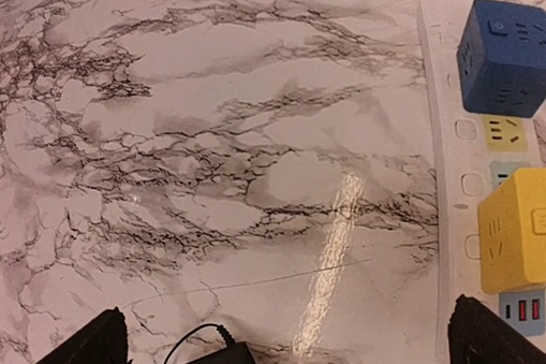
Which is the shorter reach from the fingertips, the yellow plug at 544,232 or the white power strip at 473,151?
The yellow plug

